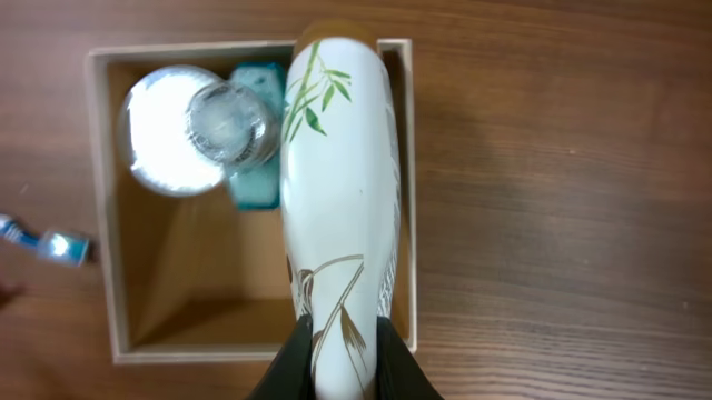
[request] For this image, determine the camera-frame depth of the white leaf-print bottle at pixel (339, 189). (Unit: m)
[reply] About 0.086 m
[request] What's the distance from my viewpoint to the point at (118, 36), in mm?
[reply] About 304 mm
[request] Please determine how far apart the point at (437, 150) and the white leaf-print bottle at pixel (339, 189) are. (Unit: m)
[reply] About 0.240 m
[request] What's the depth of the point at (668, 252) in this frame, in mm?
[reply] About 317 mm
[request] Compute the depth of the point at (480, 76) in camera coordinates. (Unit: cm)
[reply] About 30.6 cm
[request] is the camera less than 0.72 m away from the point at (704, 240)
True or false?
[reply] True
